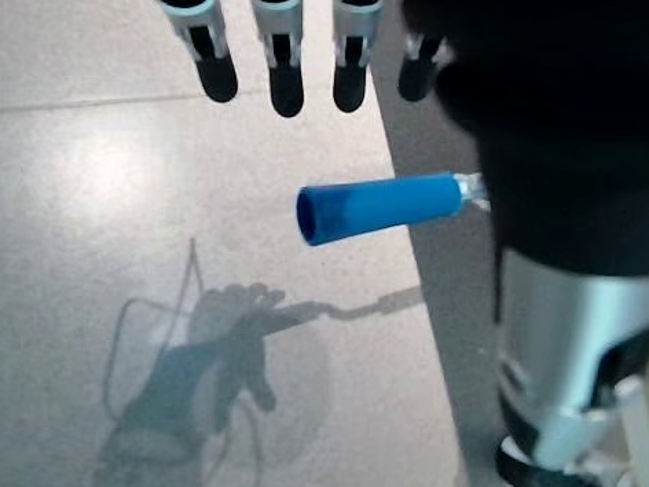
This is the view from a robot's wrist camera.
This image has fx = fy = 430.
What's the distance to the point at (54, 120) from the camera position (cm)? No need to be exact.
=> Maybe 44 cm.
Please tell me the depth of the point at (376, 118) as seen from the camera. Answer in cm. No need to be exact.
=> It's about 56 cm away.
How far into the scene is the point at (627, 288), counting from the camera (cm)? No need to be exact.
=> 8 cm or so.
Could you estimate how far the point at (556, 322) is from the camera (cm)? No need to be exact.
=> It's about 10 cm away.
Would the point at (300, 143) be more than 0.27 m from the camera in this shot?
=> Yes
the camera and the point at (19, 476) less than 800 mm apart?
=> Yes
